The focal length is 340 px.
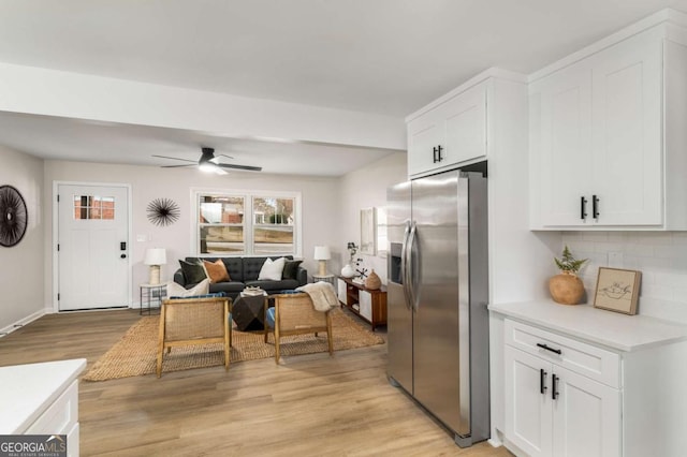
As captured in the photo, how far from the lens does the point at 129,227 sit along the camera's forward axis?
5.84 meters

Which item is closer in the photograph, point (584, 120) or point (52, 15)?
point (52, 15)

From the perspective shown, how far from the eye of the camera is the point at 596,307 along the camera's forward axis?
215 centimetres

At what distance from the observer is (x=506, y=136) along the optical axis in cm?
228

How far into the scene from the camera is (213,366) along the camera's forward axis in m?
3.43

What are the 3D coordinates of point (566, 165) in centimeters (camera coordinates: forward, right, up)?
(211, 137, 39)

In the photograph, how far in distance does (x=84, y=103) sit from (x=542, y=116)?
310 cm

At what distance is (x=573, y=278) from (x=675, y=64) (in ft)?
4.15

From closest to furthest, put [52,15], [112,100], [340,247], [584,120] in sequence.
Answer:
[52,15] < [584,120] < [112,100] < [340,247]

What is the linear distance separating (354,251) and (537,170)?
3.86 m

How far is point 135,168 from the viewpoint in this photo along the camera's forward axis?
5.85 meters

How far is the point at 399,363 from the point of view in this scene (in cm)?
285

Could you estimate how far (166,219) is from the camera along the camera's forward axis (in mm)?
6047

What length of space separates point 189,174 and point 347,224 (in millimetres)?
3005

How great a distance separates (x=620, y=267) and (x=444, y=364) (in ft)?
4.12

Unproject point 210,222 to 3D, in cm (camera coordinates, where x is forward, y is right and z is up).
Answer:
(639, -247, 11)

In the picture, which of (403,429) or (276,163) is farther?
(276,163)

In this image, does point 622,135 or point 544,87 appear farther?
point 544,87

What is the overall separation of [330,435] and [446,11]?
260cm

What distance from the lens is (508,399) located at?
2139mm

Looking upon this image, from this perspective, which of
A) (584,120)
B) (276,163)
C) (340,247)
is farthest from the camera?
(340,247)

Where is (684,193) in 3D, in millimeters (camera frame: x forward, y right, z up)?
(1712, 1704, 174)

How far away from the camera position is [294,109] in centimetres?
288
